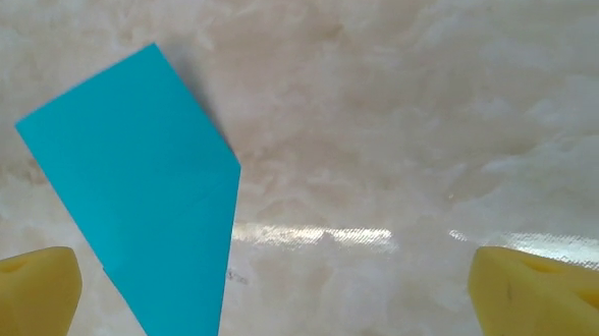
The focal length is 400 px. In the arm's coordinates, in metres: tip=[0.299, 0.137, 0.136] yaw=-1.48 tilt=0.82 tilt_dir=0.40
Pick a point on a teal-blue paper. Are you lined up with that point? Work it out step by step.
Teal-blue paper: pixel (143, 171)
Where the gripper would land if it went straight down: (350, 256)
Offset right in the image ≈ -0.111 m
Offset up in the image ≈ 0.046 m
Image right, in the arm's axes = (cos(yaw), sin(yaw)) = (cos(-1.48), sin(-1.48)) = (0.091, -0.996)
Image up, in the arm's axes = (-sin(yaw), cos(yaw)) = (0.996, 0.091)
Move = offset right × image right + offset up × image up = -0.111 × (0.091, -0.996) + 0.046 × (0.996, 0.091) = (0.036, 0.115) m
Goal = tip + move = (0.299, 0.137) + (0.036, 0.115) = (0.335, 0.252) m
Distance to move = √(0.036² + 0.115²) = 0.121 m
Lined up (within 0.02 m)? 0.121 ≥ 0.02, so no
